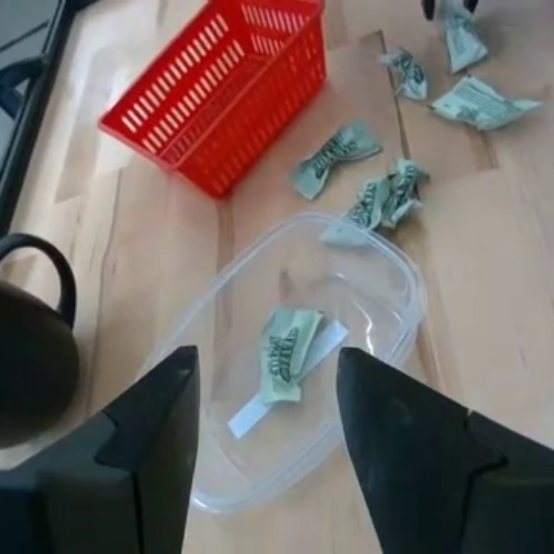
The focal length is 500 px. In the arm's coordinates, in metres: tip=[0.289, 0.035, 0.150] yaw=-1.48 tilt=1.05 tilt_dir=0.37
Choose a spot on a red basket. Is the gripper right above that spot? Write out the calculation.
Red basket: at (177, 110)
Going straight down, the gripper lands at: (399, 508)
Error right in the picture ≈ -0.106 m
Error up in the picture ≈ 0.304 m
Picture right, in the arm's axes = (cos(yaw), sin(yaw)) = (cos(-1.48), sin(-1.48)) = (0.091, -0.996)
Picture up, in the arm's axes = (-sin(yaw), cos(yaw)) = (0.996, 0.091)
Move = error right * picture right + error up * picture up = -0.106 * (0.091, -0.996) + 0.304 * (0.996, 0.091) = (0.293, 0.133) m
New position = tip + move = (0.289, 0.035) + (0.293, 0.133) = (0.582, 0.168) m
Length of the move = sqrt(0.293^2 + 0.133^2) = 0.322 m
Lined up (within 0.02 m)? 0.322 >= 0.02, so no
